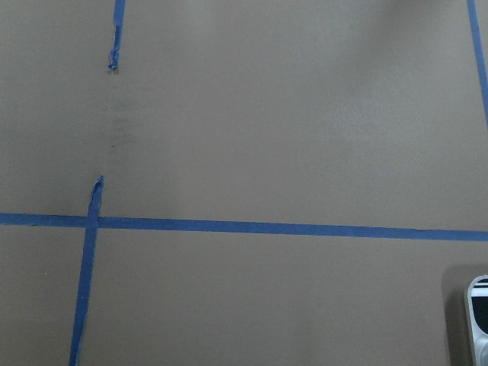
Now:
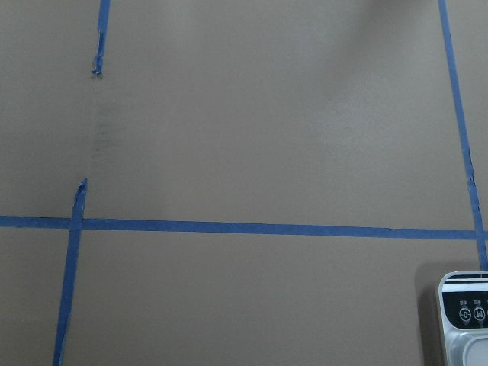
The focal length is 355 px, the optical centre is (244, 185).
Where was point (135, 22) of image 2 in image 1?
[151, 15]
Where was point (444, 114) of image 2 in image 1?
[473, 110]
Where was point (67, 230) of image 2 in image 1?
[83, 229]
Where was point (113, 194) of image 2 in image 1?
[130, 192]
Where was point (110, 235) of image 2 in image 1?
[126, 234]
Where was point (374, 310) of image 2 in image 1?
[399, 315]
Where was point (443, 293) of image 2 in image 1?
[472, 298]
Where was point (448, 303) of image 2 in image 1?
[478, 309]
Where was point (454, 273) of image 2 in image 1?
[484, 276]
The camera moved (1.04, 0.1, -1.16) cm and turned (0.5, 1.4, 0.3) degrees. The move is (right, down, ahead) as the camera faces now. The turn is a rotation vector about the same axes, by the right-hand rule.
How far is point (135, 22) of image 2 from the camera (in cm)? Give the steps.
In image 1: (151, 15)
Lens distortion: small
Corrected for the turn = (151, 15) rotated by (-0.5, -1.4, -0.3) degrees = (141, 18)
Disparity in x = 141 − 135 = 6 px, too small to triangulate
Estimated depth ≈ 37.4 cm
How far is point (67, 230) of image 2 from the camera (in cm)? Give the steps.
In image 1: (83, 229)
Lens distortion: small
Corrected for the turn = (83, 229) rotated by (-0.5, -1.4, -0.3) degrees = (72, 234)
Disparity in x = 72 − 67 = 5 px, too small to triangulate
Estimated depth ≈ 31.5 cm
